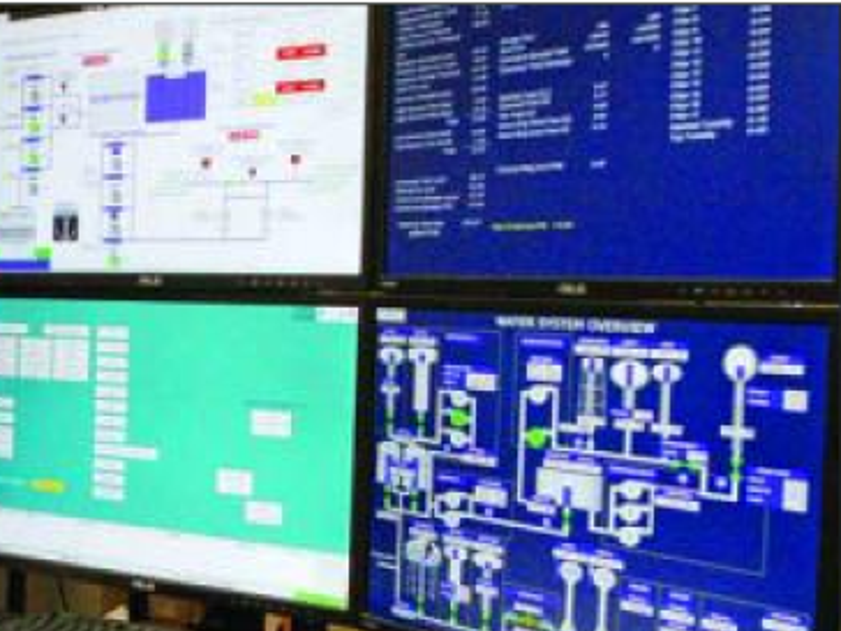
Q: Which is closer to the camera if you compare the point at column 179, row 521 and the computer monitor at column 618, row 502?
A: The computer monitor at column 618, row 502, by the look of it.
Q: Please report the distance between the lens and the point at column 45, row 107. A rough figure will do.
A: Its depth is about 9 feet.
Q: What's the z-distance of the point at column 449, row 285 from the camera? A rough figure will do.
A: About 8 feet from the camera.
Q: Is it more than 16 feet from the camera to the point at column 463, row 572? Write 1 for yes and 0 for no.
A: 0
